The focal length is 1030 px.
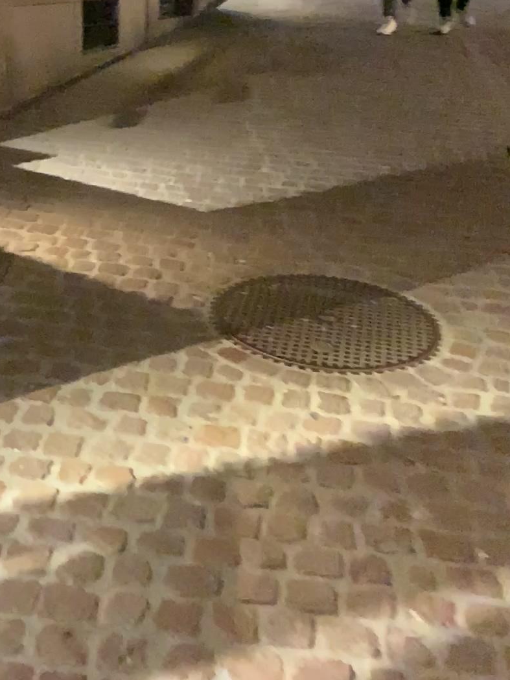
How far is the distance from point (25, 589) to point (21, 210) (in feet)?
7.07

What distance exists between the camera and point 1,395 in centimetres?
260

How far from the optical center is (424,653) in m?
1.90

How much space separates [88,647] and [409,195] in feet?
9.68

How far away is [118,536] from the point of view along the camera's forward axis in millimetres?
2139

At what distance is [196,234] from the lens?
376cm

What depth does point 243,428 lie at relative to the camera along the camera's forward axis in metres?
2.56

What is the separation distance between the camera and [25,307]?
10.1 ft

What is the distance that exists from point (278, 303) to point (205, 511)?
114 cm

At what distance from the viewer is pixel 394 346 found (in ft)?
9.98

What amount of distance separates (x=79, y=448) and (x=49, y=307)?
784 millimetres

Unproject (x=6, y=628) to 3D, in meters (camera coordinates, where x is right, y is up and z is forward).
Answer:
(-0.45, -0.52, 1.87)

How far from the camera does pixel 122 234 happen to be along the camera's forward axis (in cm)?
369

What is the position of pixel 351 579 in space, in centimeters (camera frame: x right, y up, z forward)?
(19, -47, 207)

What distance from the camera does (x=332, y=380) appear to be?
282 cm

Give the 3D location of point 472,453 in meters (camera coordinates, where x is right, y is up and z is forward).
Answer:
(0.52, -0.27, 2.55)
